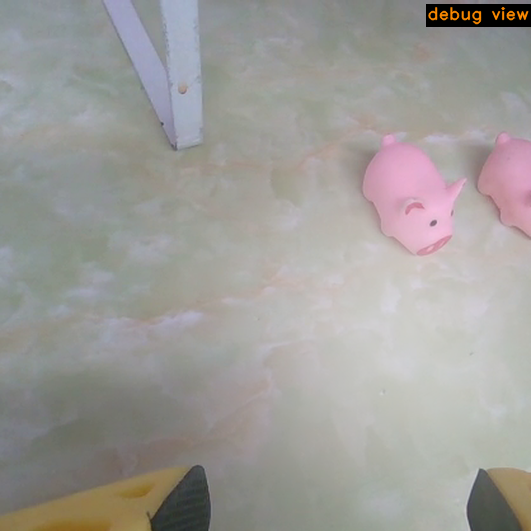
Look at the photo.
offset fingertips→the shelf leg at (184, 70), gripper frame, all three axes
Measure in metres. I can touch the shelf leg at (184, 70) with my fingertips by moving 0.055 m left, 0.060 m up and 0.117 m forward.
